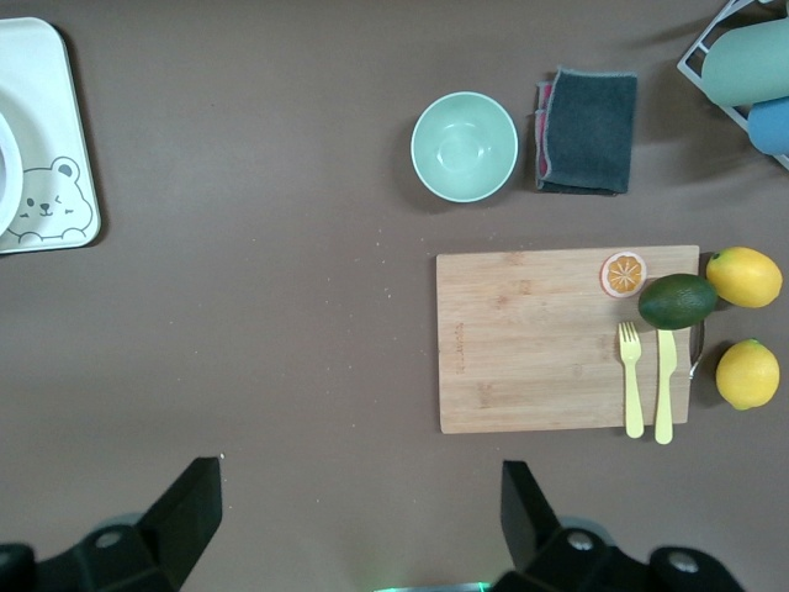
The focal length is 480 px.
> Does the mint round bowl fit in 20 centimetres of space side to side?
yep
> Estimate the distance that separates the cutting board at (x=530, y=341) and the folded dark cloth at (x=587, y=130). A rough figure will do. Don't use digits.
twenty-six centimetres
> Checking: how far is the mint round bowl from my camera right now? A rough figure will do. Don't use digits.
fifty-seven centimetres
